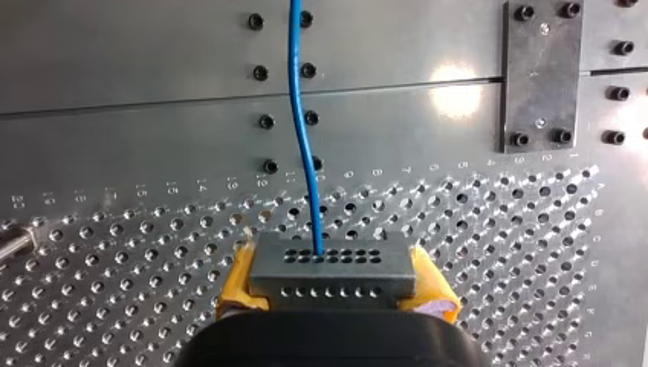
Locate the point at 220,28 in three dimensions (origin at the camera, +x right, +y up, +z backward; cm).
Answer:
(-6.5, 10.5, -28.7)

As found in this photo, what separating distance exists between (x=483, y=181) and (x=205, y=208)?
0.195 m

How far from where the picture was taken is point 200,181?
310 mm

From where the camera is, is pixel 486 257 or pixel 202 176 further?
pixel 486 257

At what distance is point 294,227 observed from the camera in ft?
1.061

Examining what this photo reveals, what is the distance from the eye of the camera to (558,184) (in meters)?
0.331

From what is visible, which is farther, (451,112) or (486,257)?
(486,257)

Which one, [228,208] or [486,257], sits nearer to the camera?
[228,208]

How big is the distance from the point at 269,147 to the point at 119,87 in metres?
0.100

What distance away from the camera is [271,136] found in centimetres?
30.6

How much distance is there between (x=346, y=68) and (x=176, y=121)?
0.115 m

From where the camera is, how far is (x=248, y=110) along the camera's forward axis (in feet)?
0.988

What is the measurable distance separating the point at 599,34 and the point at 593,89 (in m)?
0.036

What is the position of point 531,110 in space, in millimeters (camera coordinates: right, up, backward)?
(138, 58, -312)

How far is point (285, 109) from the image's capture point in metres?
0.302

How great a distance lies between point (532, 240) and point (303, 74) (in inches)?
8.10

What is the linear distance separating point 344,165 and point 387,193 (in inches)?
1.44

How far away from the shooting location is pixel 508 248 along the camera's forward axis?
0.341 meters

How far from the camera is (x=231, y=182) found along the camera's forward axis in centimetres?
31.2

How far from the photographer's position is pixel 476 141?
0.318m

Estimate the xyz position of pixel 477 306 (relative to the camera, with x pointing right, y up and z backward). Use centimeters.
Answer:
(11.5, -8.4, -35.1)
